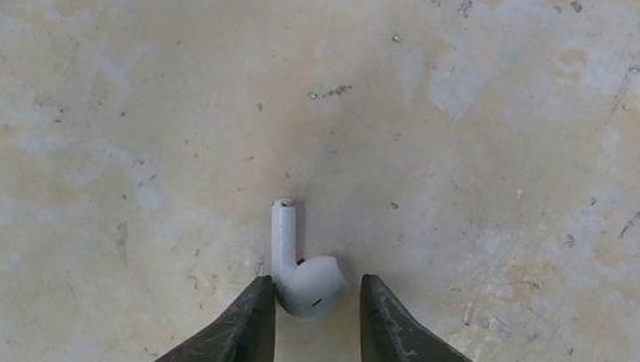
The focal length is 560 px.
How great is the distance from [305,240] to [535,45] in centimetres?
7.9

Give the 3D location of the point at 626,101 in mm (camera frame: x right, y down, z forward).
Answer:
(80, -21, 144)

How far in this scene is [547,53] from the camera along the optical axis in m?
0.14

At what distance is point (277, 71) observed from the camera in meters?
0.15

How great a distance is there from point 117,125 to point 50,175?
24mm

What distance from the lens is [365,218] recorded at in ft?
0.49

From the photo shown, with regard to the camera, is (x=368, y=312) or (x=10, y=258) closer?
(x=368, y=312)

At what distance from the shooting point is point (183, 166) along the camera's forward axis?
152 mm

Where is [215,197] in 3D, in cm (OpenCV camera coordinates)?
(-2.8, 0.5, 15.2)

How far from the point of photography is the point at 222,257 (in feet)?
0.50

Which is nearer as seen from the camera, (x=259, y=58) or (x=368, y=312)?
(x=368, y=312)

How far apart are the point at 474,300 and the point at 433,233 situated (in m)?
0.02

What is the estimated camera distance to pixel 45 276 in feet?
0.51

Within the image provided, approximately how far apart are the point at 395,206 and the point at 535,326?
50 mm

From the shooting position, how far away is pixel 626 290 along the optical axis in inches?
5.76

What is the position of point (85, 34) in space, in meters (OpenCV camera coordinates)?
(-0.062, -0.039, 0.152)

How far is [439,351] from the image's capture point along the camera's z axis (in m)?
0.09

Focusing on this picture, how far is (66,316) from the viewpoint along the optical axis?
6.13 inches

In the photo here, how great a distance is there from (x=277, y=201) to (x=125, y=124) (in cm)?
4.6

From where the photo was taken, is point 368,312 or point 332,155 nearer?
point 368,312

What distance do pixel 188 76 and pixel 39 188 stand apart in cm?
5.2
